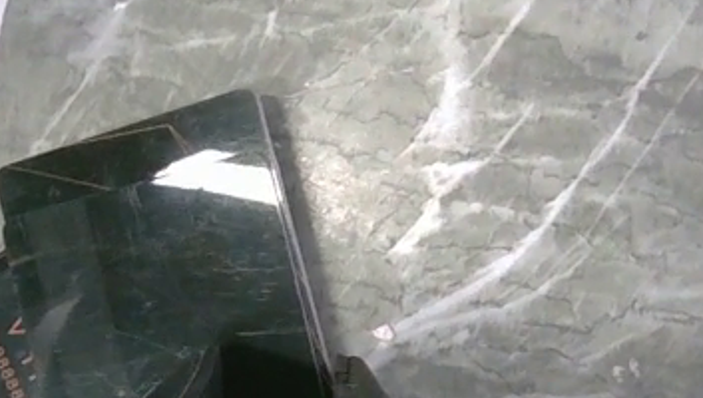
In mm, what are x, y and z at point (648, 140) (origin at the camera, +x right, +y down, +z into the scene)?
(49, -9, 146)

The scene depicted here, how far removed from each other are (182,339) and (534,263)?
6.4 cm

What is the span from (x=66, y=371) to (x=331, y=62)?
0.248 feet

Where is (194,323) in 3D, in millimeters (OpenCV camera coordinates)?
(-29, 23, 154)

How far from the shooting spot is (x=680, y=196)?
14.5cm

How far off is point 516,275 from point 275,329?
0.043 m

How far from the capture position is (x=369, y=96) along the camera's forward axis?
0.156 meters

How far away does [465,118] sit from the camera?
15.2 centimetres

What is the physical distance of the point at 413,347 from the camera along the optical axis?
15.3cm

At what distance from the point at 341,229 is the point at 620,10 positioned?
0.059 m

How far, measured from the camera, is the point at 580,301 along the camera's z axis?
148 mm

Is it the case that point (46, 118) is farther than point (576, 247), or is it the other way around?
point (46, 118)

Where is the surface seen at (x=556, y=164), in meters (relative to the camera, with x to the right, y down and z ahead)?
(0.034, -0.006, 0.149)

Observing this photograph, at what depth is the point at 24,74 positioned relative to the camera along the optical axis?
0.555ft

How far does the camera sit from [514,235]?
5.91 inches

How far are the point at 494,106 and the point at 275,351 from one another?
5.7 centimetres

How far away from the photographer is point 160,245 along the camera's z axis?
0.155 meters

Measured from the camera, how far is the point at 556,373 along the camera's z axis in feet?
0.486
